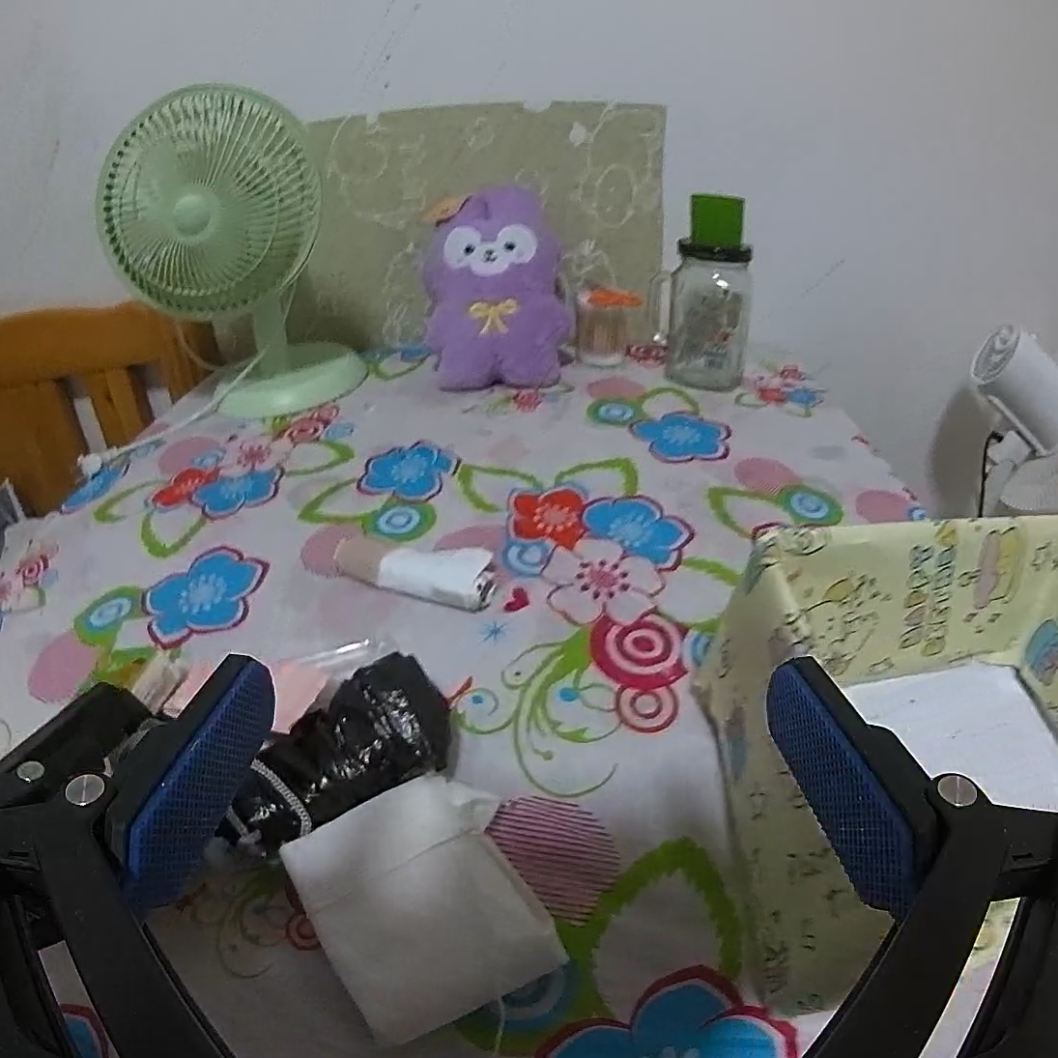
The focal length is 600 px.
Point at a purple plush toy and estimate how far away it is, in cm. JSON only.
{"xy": [500, 320], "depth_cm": 54.3}
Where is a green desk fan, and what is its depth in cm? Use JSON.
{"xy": [210, 185], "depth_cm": 39.0}
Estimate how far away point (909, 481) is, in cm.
76.0
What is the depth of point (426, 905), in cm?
15.9
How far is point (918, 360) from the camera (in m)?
0.663
